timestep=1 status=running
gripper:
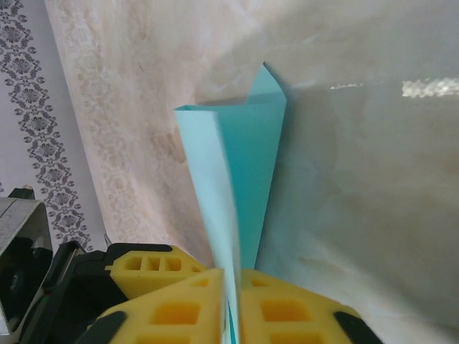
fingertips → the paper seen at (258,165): 5 cm
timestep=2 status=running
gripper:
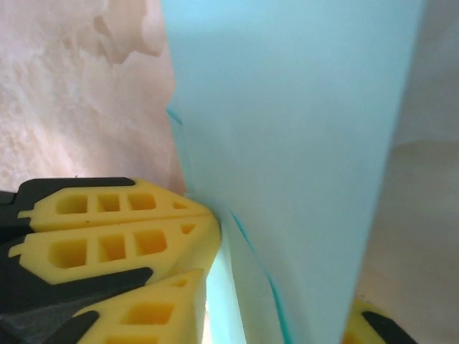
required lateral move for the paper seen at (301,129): right
